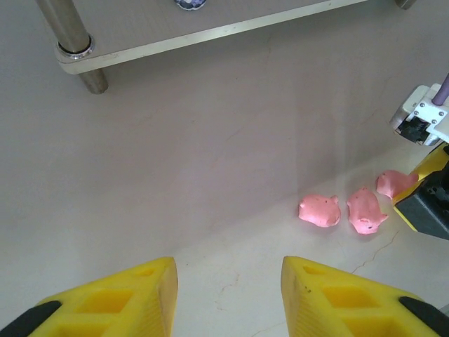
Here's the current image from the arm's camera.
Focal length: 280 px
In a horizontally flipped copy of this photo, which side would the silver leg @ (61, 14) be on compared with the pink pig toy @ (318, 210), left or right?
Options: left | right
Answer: right
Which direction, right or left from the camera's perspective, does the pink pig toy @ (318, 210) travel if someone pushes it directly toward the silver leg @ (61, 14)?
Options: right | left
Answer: left
